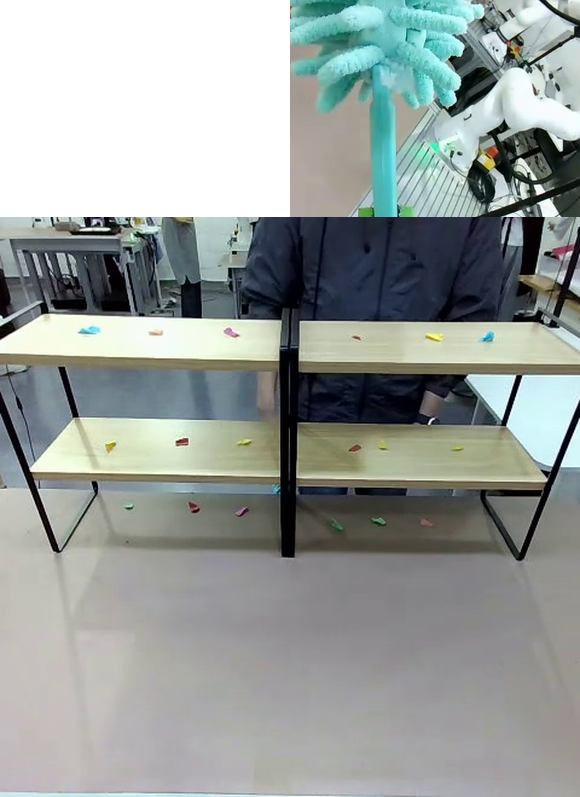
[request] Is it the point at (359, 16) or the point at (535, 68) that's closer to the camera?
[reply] point at (359, 16)
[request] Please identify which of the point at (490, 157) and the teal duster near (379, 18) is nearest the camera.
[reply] teal duster near (379, 18)
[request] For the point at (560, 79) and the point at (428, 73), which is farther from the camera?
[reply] point at (560, 79)
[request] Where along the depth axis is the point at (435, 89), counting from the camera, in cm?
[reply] 13.6
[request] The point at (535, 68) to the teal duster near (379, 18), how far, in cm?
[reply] 278.9
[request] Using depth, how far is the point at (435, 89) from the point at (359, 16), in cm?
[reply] 4.7
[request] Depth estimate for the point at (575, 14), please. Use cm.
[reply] 92.4
